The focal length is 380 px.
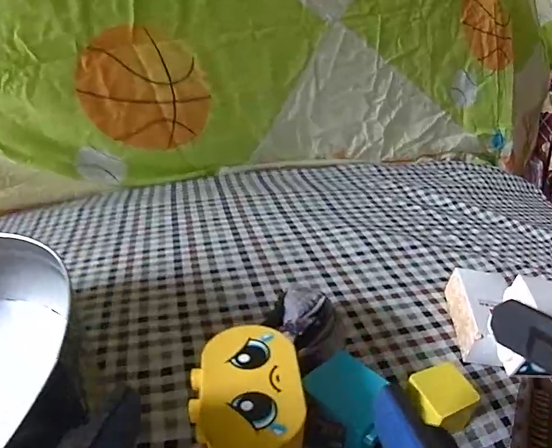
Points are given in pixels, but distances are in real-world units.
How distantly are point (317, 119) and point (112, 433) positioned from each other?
0.464 metres

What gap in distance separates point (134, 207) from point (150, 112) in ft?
0.370

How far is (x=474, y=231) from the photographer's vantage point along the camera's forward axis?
0.368 m

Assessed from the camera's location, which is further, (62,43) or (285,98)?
(285,98)

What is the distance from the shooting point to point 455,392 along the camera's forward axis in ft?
0.490

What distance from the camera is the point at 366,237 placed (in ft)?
1.103

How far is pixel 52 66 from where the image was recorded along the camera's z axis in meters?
0.332

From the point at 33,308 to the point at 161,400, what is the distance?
130mm

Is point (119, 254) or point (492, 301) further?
point (119, 254)

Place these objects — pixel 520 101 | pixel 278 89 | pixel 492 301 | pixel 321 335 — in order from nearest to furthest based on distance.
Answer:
pixel 321 335 < pixel 492 301 < pixel 278 89 < pixel 520 101

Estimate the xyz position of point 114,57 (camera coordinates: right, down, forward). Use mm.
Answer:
(-173, -193, 358)

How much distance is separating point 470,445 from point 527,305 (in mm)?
85

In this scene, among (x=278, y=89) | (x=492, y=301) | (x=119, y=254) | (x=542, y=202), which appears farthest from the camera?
(x=542, y=202)

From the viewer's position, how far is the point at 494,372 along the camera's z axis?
189 mm

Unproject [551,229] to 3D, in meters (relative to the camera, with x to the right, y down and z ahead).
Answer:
(0.357, -0.012, 0.388)

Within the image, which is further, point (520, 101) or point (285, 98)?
point (520, 101)

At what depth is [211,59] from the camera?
40.0 cm

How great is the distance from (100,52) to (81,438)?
399 millimetres

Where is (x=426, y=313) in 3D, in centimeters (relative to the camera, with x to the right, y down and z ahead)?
(10.6, 5.9, 24.2)

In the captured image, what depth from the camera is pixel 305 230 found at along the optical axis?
34.9 centimetres

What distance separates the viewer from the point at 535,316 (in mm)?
107

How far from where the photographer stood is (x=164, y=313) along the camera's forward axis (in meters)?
0.235

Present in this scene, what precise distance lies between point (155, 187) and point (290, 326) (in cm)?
33.5
